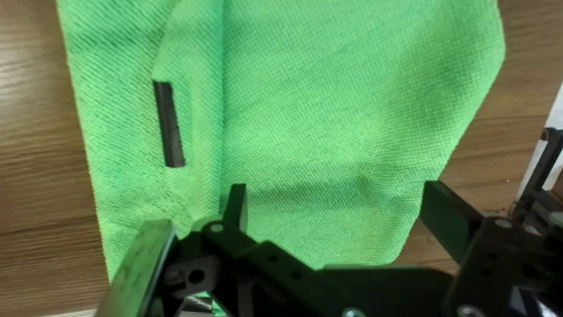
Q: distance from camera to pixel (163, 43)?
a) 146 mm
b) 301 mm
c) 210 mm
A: a
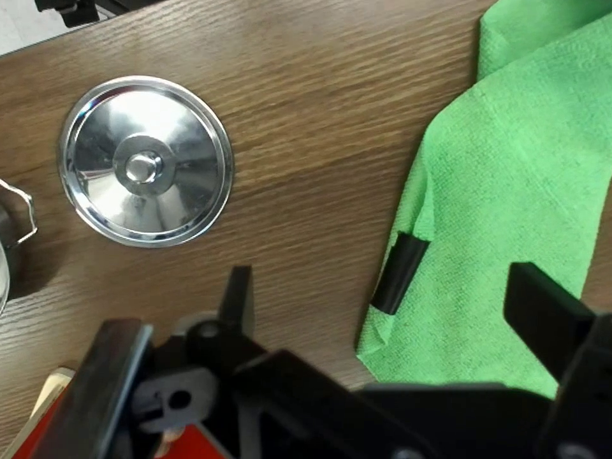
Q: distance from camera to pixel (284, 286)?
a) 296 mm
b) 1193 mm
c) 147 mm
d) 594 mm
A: a
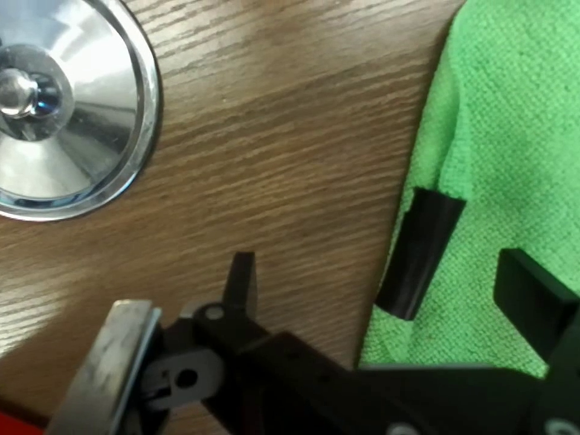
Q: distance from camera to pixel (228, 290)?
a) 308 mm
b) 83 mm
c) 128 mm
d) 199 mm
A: c
